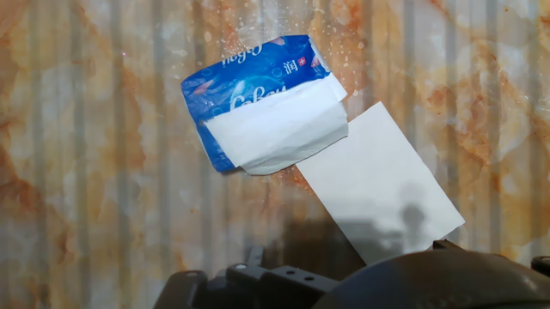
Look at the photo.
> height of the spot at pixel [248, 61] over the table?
3.2 centimetres
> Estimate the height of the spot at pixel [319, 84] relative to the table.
4.4 centimetres
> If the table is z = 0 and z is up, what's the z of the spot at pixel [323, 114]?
4.5 centimetres
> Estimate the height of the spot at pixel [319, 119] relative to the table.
4.4 centimetres
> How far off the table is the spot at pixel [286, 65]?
3.1 centimetres
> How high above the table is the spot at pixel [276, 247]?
0.0 centimetres
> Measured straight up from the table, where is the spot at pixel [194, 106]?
4.6 centimetres
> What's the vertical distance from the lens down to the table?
42.7 centimetres
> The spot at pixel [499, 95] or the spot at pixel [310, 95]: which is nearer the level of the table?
the spot at pixel [499, 95]
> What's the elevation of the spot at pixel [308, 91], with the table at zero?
4.4 centimetres
